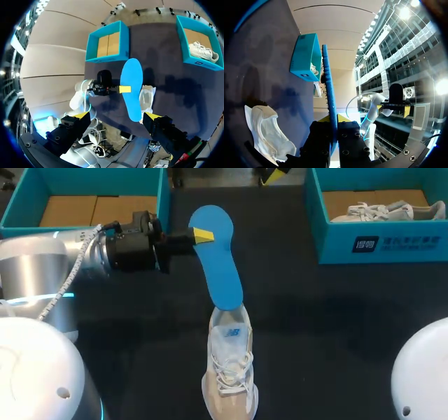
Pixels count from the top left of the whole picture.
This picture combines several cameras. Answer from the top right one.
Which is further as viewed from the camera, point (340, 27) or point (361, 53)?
point (361, 53)

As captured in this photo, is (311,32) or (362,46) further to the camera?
(362,46)

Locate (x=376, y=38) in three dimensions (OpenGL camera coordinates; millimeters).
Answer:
(3625, 4189, -4855)

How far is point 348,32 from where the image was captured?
5.046 ft

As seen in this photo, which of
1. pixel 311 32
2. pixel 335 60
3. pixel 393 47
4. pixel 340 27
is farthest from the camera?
pixel 393 47

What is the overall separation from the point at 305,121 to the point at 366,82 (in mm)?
7253

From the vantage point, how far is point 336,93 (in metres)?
2.457

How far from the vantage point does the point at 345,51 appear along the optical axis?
2.331 meters

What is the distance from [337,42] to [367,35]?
16.745 ft

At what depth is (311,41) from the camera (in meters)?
0.407

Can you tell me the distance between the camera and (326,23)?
1.294m

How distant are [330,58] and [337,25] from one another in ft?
4.255

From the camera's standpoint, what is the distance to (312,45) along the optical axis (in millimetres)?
404

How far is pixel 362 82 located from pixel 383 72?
289.7cm

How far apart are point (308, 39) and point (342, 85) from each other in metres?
2.241

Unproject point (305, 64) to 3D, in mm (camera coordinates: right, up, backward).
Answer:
(-172, 122, -389)

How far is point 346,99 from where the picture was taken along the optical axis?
2.406m

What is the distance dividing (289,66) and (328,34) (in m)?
1.802

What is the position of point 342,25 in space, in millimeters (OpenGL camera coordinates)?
(163, 1442, -1327)

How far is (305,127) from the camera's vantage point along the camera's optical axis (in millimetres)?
612

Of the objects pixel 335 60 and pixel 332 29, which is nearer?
pixel 332 29

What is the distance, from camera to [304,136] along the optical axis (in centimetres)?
53.9

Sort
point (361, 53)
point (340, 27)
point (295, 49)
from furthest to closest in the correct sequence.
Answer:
point (361, 53) > point (340, 27) > point (295, 49)
